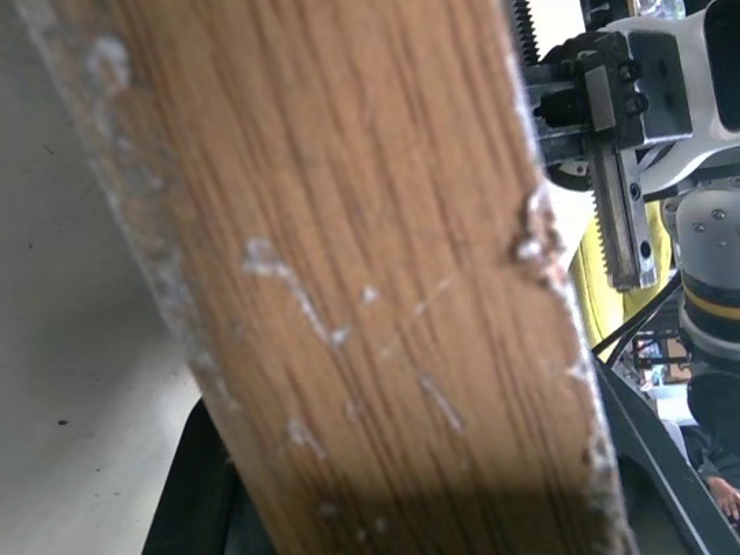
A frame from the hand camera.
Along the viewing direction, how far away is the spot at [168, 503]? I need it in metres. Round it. 0.06m
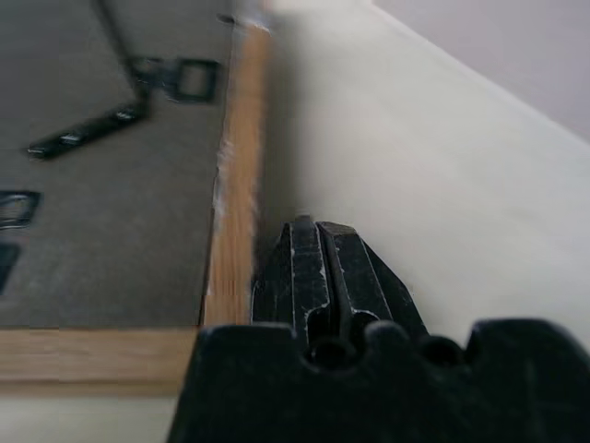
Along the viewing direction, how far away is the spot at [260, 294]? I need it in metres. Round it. 0.07m
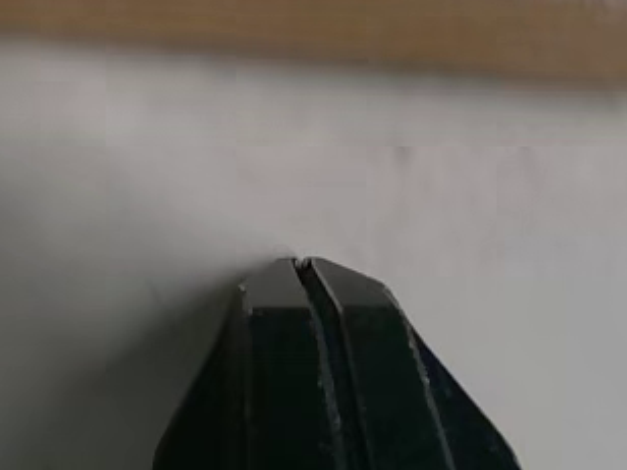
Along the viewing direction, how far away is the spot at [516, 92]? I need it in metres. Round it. 0.14m
